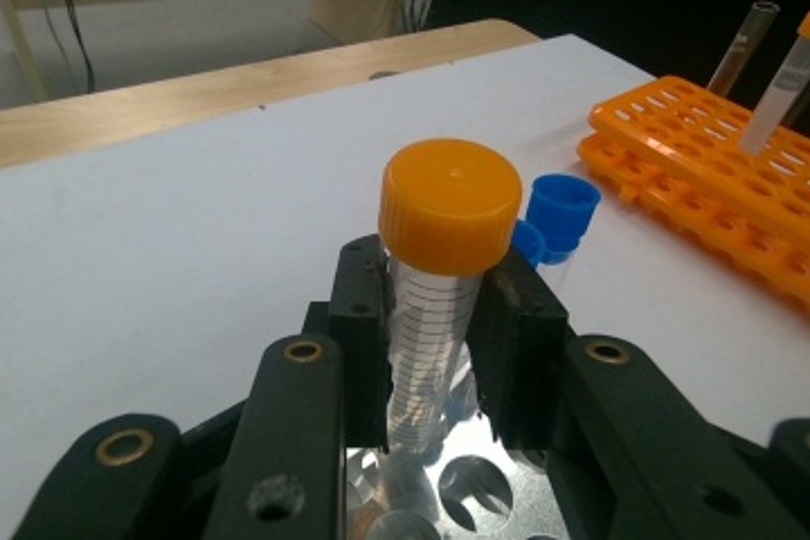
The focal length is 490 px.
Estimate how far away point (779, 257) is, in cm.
28.9
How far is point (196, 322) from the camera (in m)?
0.23
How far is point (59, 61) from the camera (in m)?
1.35
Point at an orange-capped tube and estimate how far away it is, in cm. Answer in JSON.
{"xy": [451, 181], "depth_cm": 8.1}
